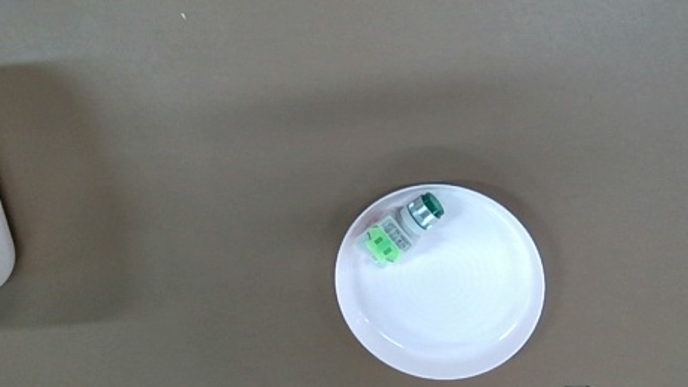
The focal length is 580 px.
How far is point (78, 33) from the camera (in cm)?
50.6
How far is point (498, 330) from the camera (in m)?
0.52
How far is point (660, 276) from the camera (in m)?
0.50
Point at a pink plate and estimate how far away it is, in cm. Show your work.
Position in the image: (465, 308)
Opposite edges: (366, 208), (513, 355)
Span in pixels = √((513 - 366)² + (355 - 208)²) = 208 px
Actual span ≈ 18.5 cm
Depth = focal length · actual span / span in pixels = 580 · 18.5 / 208 = 51.6 cm
